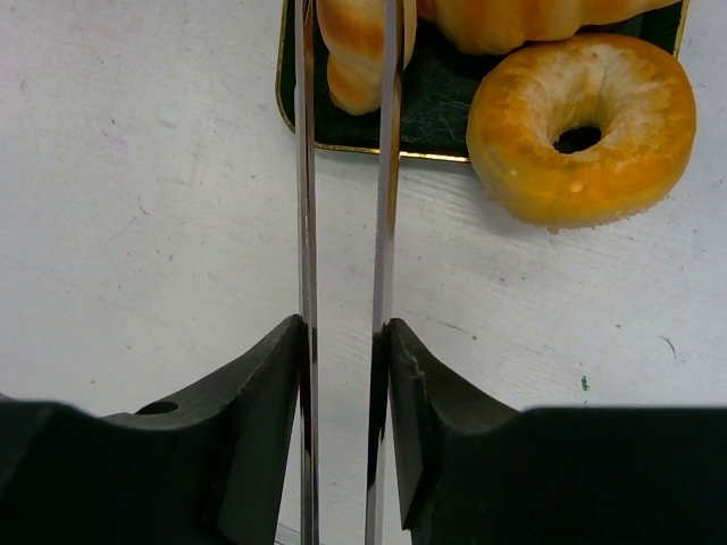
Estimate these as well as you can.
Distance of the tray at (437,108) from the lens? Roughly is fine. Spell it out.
nine inches
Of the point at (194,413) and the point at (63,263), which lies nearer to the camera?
the point at (194,413)
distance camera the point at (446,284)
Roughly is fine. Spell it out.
ten inches
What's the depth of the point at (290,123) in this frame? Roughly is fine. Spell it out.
nine inches
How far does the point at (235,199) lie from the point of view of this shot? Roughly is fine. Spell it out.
ten inches
